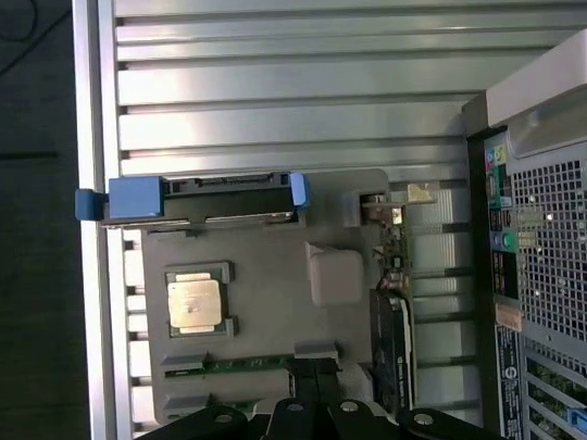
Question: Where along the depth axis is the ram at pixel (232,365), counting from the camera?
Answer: 35.3 cm

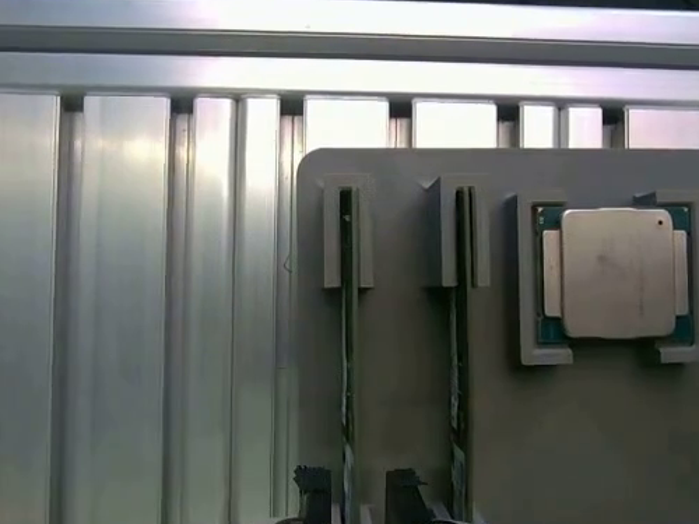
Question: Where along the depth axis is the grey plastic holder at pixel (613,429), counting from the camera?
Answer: 19.3 cm

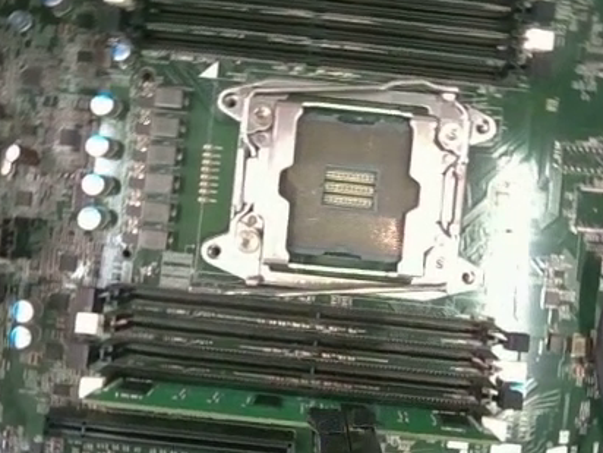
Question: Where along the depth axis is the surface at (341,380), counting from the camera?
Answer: 21.2 cm

